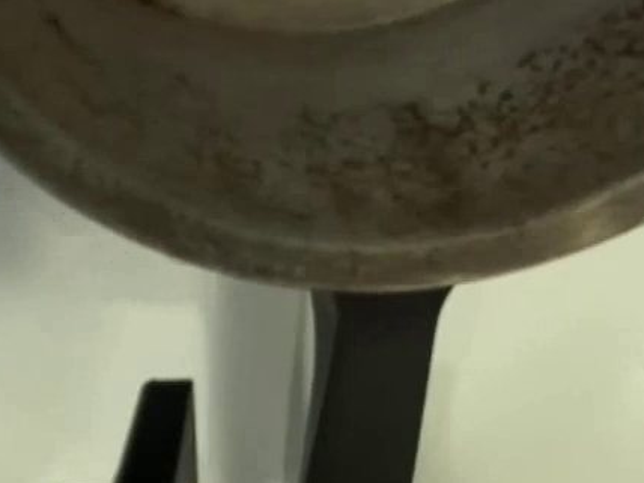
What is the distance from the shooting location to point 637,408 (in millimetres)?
266

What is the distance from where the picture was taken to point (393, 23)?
189mm

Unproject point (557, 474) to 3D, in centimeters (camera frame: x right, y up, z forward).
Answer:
(5.6, -5.6, 26.5)

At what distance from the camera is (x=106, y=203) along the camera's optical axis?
0.442 ft

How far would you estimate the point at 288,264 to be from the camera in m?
0.146

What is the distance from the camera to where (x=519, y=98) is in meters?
0.171

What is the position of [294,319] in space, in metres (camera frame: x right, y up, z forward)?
(-0.006, -0.016, 0.229)

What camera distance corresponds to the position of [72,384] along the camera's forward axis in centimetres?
21.8

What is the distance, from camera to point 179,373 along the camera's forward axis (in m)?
0.225

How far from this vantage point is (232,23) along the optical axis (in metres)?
0.182

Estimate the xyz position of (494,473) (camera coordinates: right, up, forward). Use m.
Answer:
(0.040, -0.055, 0.259)

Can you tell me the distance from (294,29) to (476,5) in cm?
3.1

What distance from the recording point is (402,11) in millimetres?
189
